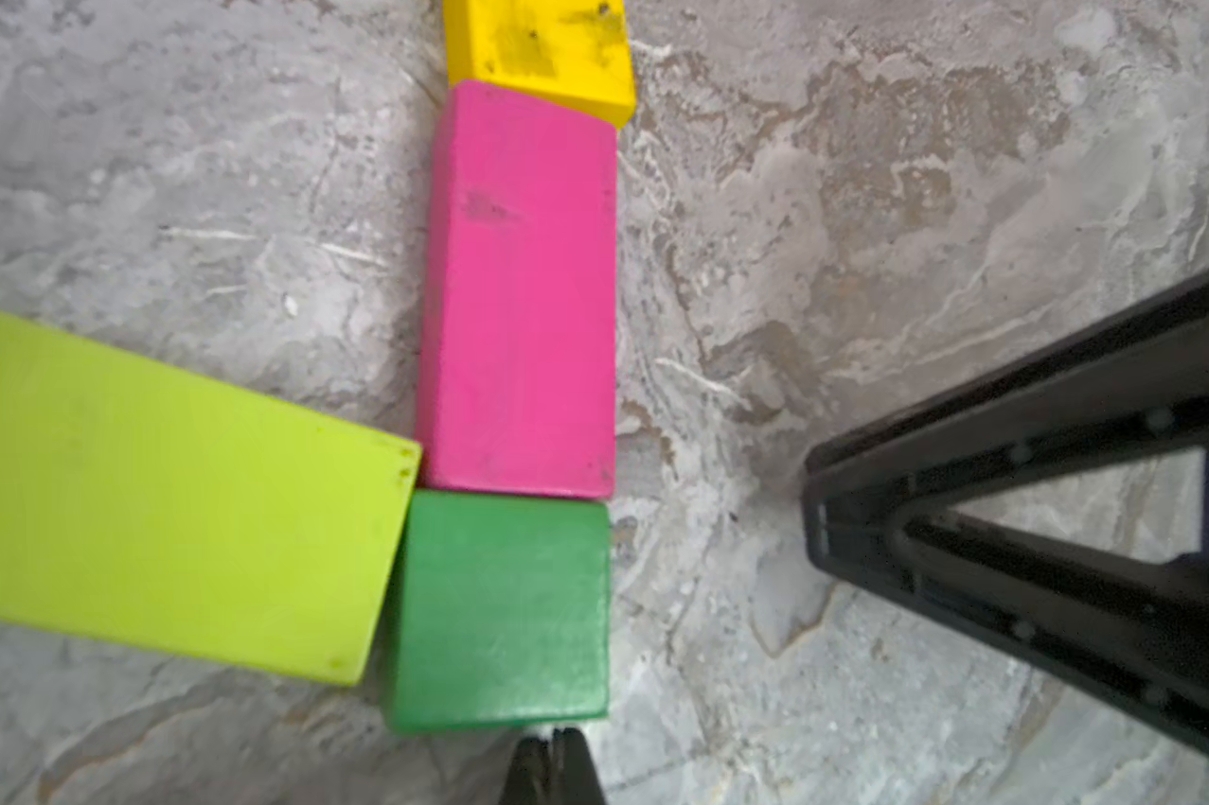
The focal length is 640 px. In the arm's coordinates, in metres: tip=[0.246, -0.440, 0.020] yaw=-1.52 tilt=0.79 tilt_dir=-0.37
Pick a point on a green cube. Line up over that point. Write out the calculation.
Green cube: at (500, 610)
Spot straight below the gripper: (541, 751)
Error right in the image: about -0.012 m
Error up in the image: about 0.022 m
Image right, in the arm's axes = (cos(yaw), sin(yaw)) = (cos(-1.52), sin(-1.52)) = (0.051, -0.999)
Image up, in the arm's axes = (-sin(yaw), cos(yaw)) = (0.999, 0.051)
Move = error right * image right + error up * image up = -0.012 * (0.051, -0.999) + 0.022 * (0.999, 0.051) = (0.021, 0.013) m
Goal = tip + move = (0.246, -0.440) + (0.021, 0.013) = (0.267, -0.427) m
Distance to move = sqrt(0.021^2 + 0.013^2) = 0.025 m
Lined up already (within 0.02 m)? 0.025 >= 0.02, so no
